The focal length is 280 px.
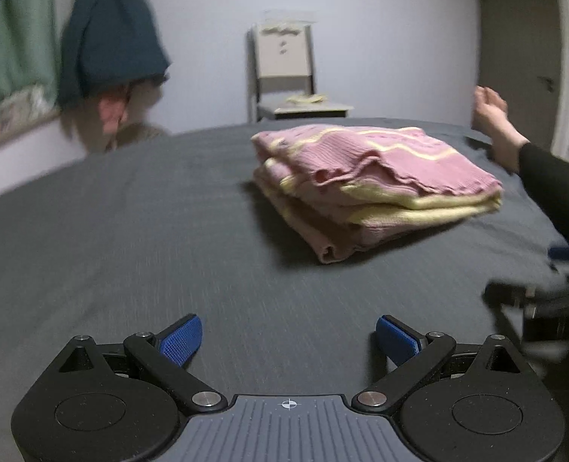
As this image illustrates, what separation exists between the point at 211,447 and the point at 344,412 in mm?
30

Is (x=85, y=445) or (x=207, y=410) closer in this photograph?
(x=85, y=445)

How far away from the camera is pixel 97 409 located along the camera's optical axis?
0.145ft

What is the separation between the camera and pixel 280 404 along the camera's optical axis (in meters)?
0.06

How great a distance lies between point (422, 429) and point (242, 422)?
39mm

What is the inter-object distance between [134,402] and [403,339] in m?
0.10

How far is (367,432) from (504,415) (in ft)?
0.12

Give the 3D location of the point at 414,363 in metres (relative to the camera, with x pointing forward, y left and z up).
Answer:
(0.073, -0.040, -0.040)

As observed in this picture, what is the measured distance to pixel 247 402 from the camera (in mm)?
59

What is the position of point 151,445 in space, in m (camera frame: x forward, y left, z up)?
(0.038, 0.026, -0.040)

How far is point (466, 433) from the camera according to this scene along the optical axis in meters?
0.04

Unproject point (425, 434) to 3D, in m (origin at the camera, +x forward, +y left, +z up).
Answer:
(0.041, -0.029, -0.041)

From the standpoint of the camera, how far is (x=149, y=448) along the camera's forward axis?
3.7 centimetres

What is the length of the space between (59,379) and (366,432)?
0.262ft

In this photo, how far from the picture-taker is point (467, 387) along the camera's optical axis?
0.05 meters

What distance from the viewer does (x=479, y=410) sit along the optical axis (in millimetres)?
44

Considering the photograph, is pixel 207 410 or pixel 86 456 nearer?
pixel 86 456

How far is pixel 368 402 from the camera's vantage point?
5.6cm

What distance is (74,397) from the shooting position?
0.05m

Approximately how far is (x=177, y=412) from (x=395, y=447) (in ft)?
0.15
